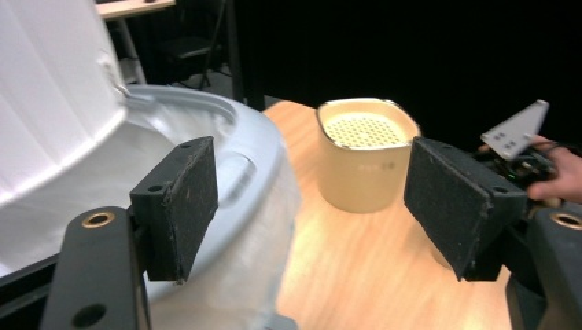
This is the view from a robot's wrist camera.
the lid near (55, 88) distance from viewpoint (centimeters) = 21
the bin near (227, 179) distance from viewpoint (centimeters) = 16
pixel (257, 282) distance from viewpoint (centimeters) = 18
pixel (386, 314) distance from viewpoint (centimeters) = 35
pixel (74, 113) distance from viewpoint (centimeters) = 22
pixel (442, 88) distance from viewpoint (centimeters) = 105
